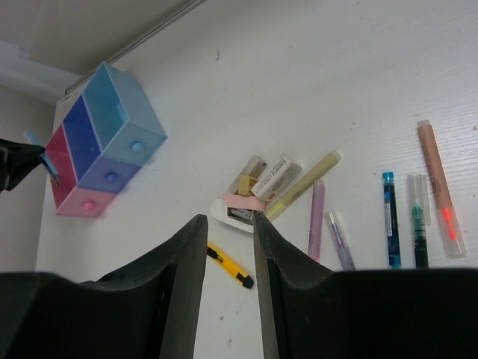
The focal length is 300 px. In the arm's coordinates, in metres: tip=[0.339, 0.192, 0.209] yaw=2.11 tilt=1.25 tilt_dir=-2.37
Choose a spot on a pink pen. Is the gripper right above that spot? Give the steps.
Pink pen: pixel (319, 186)
Spot straight below the gripper: (340, 245)
Error right in the image ≈ -0.015 m
Error up in the image ≈ 0.061 m
Image right, in the arm's axes = (cos(yaw), sin(yaw)) = (cos(2.11), sin(2.11)) = (-0.513, 0.858)
Image up, in the arm's axes = (-sin(yaw), cos(yaw)) = (-0.858, -0.513)
Move = error right × image right + error up × image up = -0.015 × (-0.513, 0.858) + 0.061 × (-0.858, -0.513) = (-0.045, -0.044) m
Target = tip + move = (0.339, 0.192) + (-0.045, -0.044) = (0.294, 0.148) m
Distance to move = √((-0.045)² + (-0.044)²) = 0.063 m
Lined up (within 0.02 m)? 0.063 ≥ 0.02, so no
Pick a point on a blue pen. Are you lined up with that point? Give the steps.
Blue pen: pixel (389, 182)
Spot straight below the gripper: (340, 245)
Error right in the image ≈ 0.053 m
Error up in the image ≈ 0.053 m
Image right, in the arm's axes = (cos(yaw), sin(yaw)) = (cos(2.11), sin(2.11)) = (-0.513, 0.858)
Image up, in the arm's axes = (-sin(yaw), cos(yaw)) = (-0.858, -0.513)
Move = error right × image right + error up × image up = 0.053 × (-0.513, 0.858) + 0.053 × (-0.858, -0.513) = (-0.073, 0.018) m
Target = tip + move = (0.339, 0.192) + (-0.073, 0.018) = (0.266, 0.210) m
Distance to move = √((-0.073)² + 0.018²) = 0.075 m
Lined up (within 0.02 m)? 0.075 ≥ 0.02, so no
